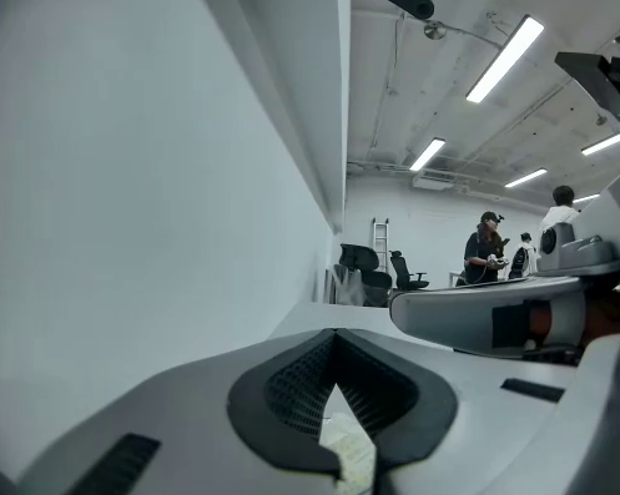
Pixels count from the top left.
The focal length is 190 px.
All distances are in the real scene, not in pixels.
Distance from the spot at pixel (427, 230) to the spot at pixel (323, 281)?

Taking depth into account, the spot at pixel (323, 281) and the spot at pixel (427, 230) are 339 cm apart.

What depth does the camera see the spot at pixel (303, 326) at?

The distance from the camera to the spot at pixel (303, 326) comes out to 63 cm.

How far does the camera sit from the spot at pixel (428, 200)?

The z-distance from the camera to the spot at pixel (428, 200) is 404 cm.

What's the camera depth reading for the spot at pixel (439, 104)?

The spot at pixel (439, 104) sits 190 cm from the camera.

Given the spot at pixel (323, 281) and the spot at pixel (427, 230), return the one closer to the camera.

Looking at the spot at pixel (323, 281) and the spot at pixel (427, 230), what sits nearer the lens is the spot at pixel (323, 281).

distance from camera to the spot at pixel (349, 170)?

The distance from the camera to the spot at pixel (349, 170) is 420 cm.

